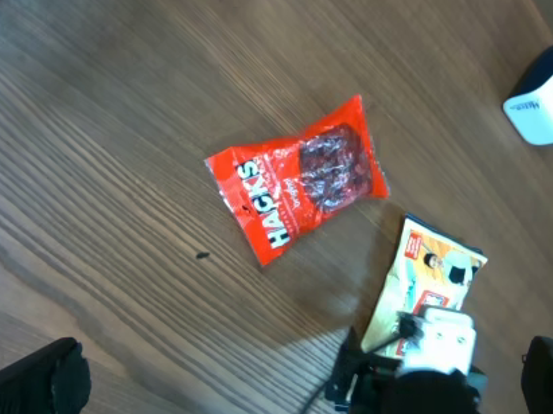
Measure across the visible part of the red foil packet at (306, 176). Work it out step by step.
Real size ≈ 15.4 cm
Endpoints: (233, 213), (372, 144)
Apparent size = √((372 − 233)² + (213 − 144)²) = 155 px
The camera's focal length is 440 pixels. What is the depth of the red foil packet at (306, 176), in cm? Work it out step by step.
Distance from the camera = focal length × real size ÷ apparent size = 440 × 15.4 ÷ 155 = 43.7 cm
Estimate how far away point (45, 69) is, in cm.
34.2
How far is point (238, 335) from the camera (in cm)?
43.5
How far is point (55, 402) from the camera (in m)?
0.08
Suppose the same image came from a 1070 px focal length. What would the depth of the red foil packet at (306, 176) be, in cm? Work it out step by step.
Distance from the camera = focal length × real size ÷ apparent size = 1070 × 15.4 ÷ 155 = 106.3 cm
